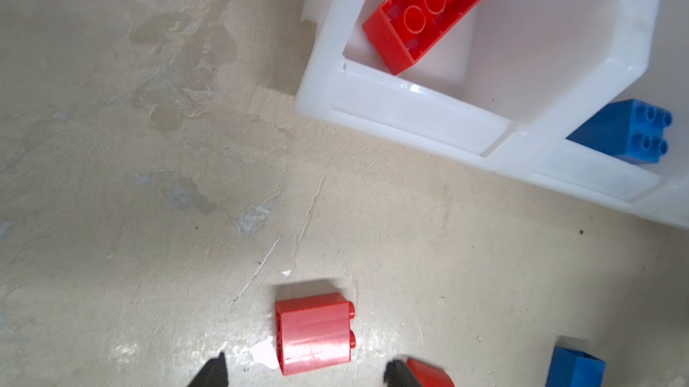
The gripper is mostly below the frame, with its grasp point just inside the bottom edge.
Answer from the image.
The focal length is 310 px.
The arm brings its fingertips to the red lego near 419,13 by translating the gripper 2.3 inches to the right, 3.9 inches up and 4.8 inches forward.
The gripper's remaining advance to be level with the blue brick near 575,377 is 3.1 inches.
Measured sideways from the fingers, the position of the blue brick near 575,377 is 7.5 inches to the right.
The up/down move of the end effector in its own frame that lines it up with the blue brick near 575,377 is 4.4 inches down.
